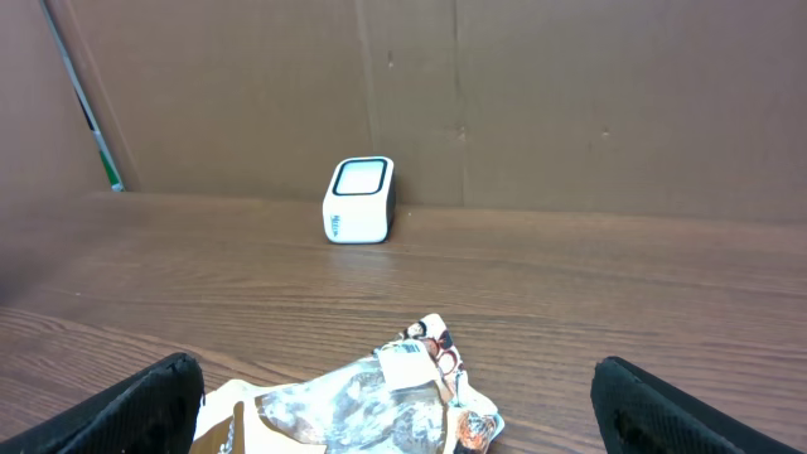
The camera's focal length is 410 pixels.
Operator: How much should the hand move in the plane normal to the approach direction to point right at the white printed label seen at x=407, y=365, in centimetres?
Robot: right: 0.5 centimetres, down: 15.3 centimetres
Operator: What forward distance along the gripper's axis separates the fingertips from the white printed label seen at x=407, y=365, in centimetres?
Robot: 16.6 centimetres
